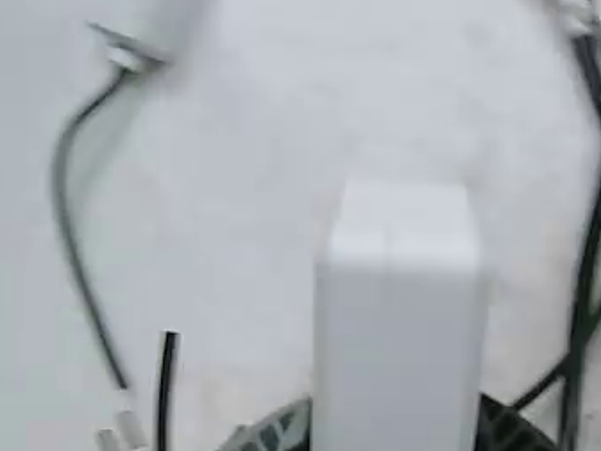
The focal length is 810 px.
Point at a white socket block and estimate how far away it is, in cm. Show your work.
Location: (401, 276)
Opposite edges: (316, 374), (478, 381)
Size in the image = √((478 − 316)² + (381 − 374)²) = 162 px
Physical size ≈ 2.1 cm
Depth = focal length × physical size / size in the image = 810 × 2.1 / 162 = 10.5 cm
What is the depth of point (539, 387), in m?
0.233
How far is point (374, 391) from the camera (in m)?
0.104
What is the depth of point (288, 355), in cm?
26.4
